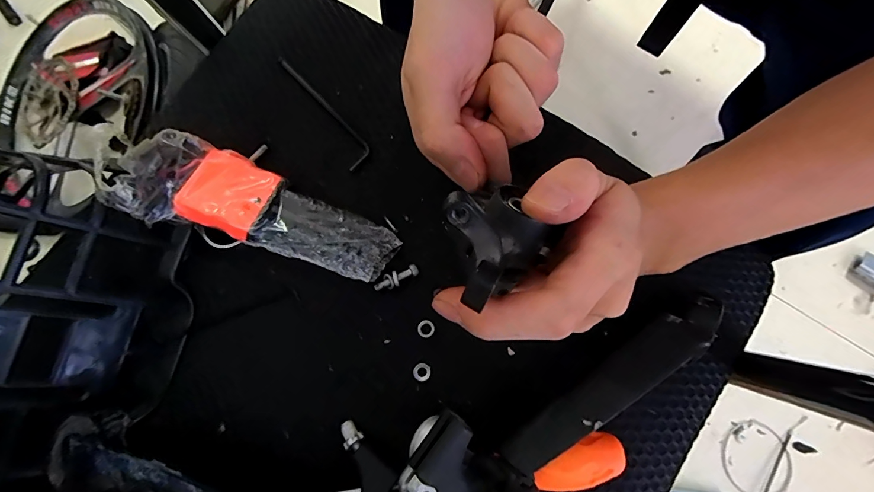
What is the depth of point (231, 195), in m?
0.246
